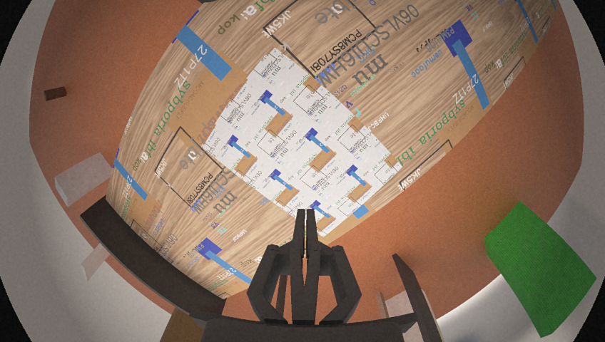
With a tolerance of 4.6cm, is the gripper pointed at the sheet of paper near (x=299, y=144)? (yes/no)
Yes.

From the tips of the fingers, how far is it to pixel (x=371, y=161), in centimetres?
20.0

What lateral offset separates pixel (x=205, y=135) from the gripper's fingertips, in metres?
left by 0.175

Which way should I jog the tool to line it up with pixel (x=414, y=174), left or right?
right

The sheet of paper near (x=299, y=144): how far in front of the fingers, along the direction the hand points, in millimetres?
167

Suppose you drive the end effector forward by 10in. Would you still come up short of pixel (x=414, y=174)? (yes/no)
No.

